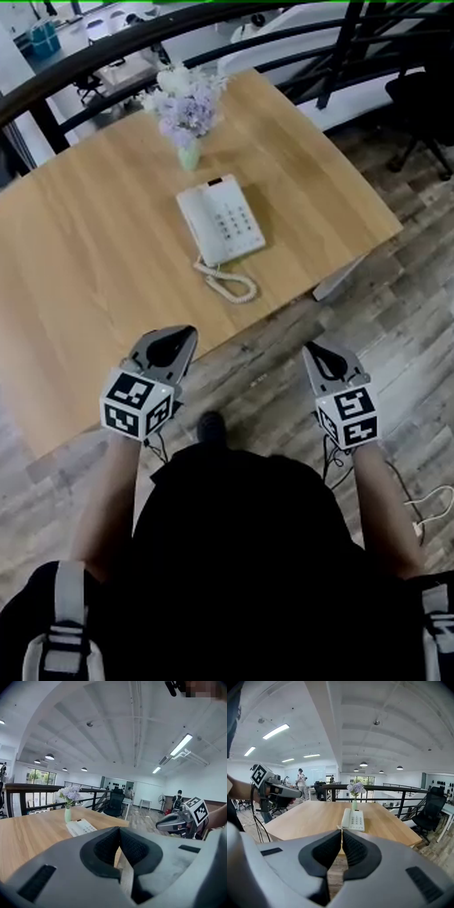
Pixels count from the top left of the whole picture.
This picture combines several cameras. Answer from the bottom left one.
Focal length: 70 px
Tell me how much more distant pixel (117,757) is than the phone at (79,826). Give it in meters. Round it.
That's about 4.2 metres.
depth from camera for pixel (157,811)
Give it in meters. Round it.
Maybe 4.7 metres.
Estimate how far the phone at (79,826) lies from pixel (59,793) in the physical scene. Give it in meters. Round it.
I get 0.3 metres.
